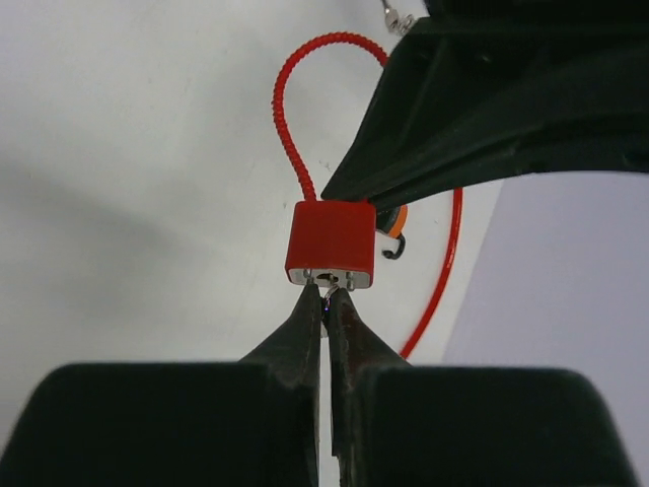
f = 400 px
camera to the spot at [368, 263] distance pls
A. 5.9 inches
B. 1.5 inches
C. 2.4 inches
D. 3.7 inches
A.
Depth of the spot at [393, 186] from the viewer?
A. 6.3 inches
B. 13.0 inches
A.
Which would the camera see as farther away: the spot at [621, 380] or the spot at [536, 223]?
A. the spot at [536, 223]
B. the spot at [621, 380]
A.
Measure the spot at [246, 63] to the spot at [621, 380], straight line.
A. 2.3 inches
B. 10.8 inches
C. 23.7 inches
D. 5.0 inches
C.
please estimate depth for the spot at [520, 197]
A. 51.1 inches
B. 27.4 inches
B.
What's the camera's distance to the spot at [450, 193]?
A. 13.4 inches
B. 22.4 inches
B.
